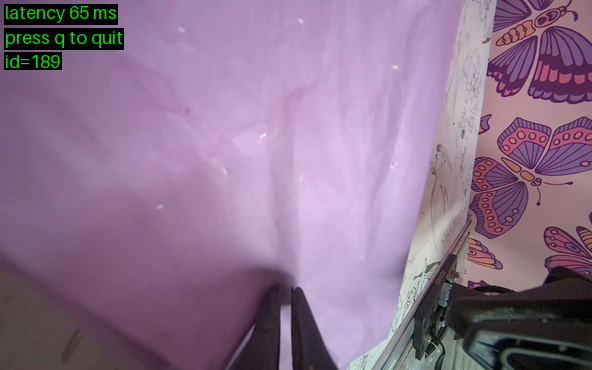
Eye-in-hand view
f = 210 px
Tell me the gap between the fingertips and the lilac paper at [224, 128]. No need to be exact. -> 3 inches
